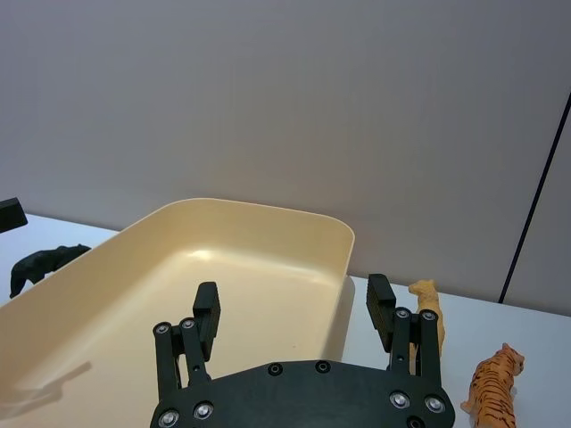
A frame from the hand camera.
[request] Find the tiger toy and give the pixel.
[reply] <495, 392>
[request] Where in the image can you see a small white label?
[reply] not found
